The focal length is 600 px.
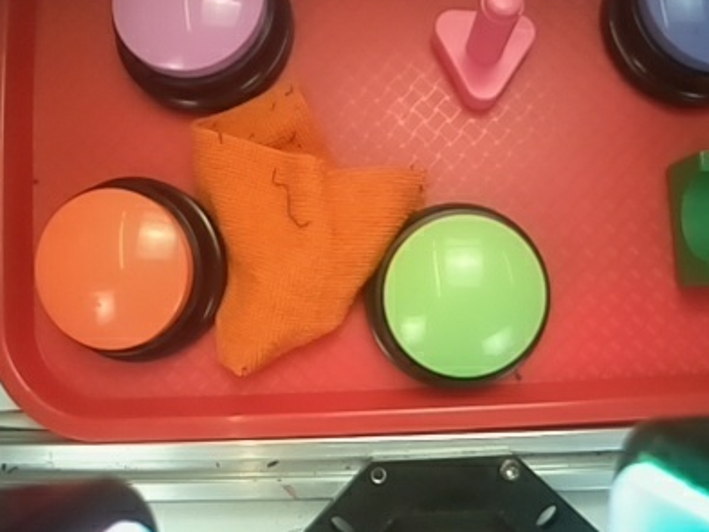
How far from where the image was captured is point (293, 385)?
283 millimetres

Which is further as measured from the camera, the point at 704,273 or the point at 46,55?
the point at 46,55

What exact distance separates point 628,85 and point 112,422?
0.979ft

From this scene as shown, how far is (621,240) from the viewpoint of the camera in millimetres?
282

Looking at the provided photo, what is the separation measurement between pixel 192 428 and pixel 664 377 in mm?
225

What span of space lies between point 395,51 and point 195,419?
20.2 centimetres

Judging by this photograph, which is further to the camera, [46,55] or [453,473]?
[46,55]

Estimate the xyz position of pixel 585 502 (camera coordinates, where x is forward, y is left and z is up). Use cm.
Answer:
(26.6, -10.9, -11.1)

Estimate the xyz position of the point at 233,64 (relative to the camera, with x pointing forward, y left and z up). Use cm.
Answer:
(27.9, 5.5, 9.2)

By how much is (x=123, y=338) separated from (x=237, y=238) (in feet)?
0.215

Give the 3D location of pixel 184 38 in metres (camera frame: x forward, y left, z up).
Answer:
(0.274, 0.076, 0.102)

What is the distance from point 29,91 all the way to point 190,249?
12.8 cm

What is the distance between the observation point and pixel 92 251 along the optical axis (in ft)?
0.868

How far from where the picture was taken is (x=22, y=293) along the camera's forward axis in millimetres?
293

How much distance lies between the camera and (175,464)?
0.282m

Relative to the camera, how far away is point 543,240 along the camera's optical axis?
0.931ft

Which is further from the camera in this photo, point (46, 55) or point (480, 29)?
point (46, 55)

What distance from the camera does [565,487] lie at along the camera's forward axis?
268 millimetres

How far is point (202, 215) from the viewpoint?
28.2cm

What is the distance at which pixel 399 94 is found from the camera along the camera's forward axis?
0.296 m

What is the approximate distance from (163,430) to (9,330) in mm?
89
